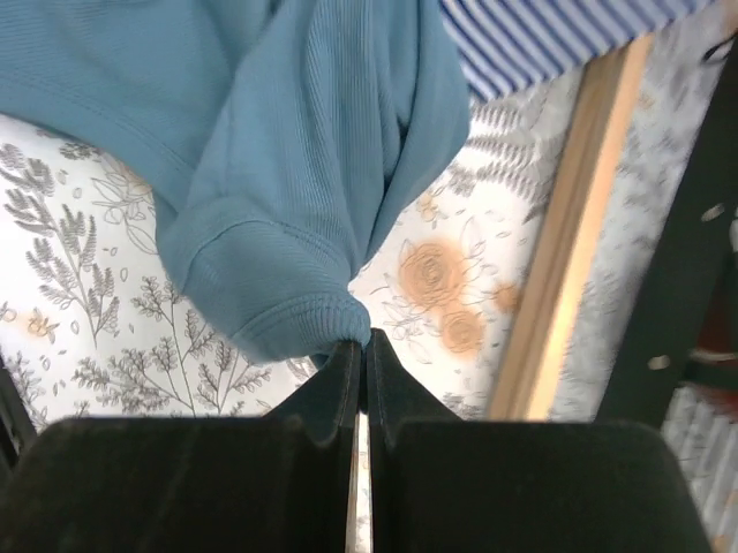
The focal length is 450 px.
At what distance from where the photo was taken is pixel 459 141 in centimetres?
22.8

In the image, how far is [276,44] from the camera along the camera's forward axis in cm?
18.5

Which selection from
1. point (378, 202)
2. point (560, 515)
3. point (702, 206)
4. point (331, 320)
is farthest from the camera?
point (702, 206)

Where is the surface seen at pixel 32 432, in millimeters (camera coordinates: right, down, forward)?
(-177, 79, 235)

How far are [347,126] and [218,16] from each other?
82 millimetres

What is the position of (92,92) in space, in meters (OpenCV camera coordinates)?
(-0.129, -0.088, 0.208)

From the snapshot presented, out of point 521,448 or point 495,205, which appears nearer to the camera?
point 521,448

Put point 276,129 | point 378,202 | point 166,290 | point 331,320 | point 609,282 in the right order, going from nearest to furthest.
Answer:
1. point 331,320
2. point 276,129
3. point 378,202
4. point 166,290
5. point 609,282

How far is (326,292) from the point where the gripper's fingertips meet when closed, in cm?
2.2

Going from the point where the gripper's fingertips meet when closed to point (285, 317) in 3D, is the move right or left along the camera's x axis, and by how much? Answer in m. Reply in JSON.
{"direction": "left", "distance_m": 0.024}

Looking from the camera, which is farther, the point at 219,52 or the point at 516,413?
the point at 516,413

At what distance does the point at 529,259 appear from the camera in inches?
11.76

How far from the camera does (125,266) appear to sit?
0.241 m

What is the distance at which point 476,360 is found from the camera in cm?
29.3

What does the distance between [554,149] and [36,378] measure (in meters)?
0.334

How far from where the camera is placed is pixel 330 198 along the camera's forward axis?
0.609ft

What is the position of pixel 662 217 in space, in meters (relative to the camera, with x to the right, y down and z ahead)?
(0.212, -0.047, 0.325)

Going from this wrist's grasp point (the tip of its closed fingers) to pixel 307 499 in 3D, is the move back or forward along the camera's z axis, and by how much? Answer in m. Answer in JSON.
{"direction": "back", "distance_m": 0.106}

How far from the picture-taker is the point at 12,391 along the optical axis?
0.232 meters

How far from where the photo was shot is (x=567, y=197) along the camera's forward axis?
0.910 feet

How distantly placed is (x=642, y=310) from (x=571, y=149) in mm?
113

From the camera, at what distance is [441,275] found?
28.5 cm

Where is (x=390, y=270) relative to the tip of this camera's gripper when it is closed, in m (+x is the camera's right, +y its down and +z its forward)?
(0.014, -0.026, 0.127)

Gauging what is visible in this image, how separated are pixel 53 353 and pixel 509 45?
1.021 feet

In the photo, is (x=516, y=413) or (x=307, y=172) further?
(x=516, y=413)

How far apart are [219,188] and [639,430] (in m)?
0.168

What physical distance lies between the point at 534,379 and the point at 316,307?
171 millimetres
